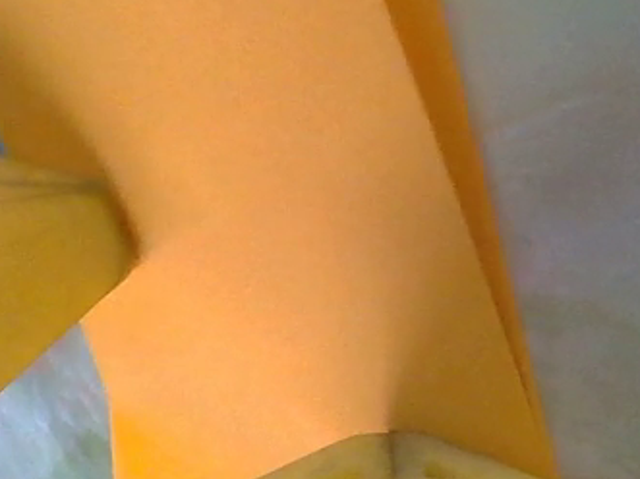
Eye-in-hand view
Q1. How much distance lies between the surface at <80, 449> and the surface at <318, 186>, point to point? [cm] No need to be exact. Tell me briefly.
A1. The estimated distance from the surface at <318, 186> to the surface at <80, 449> is 12 cm.

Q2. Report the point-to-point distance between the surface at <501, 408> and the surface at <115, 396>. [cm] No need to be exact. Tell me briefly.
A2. The distance separating the surface at <501, 408> and the surface at <115, 396> is roughly 9 cm.

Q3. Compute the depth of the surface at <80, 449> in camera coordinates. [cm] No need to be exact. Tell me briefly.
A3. The surface at <80, 449> lies at roughly 18 cm from the camera.

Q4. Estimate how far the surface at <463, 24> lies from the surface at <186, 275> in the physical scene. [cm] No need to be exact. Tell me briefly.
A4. Measured point to point, the surface at <186, 275> and the surface at <463, 24> are 6 cm apart.

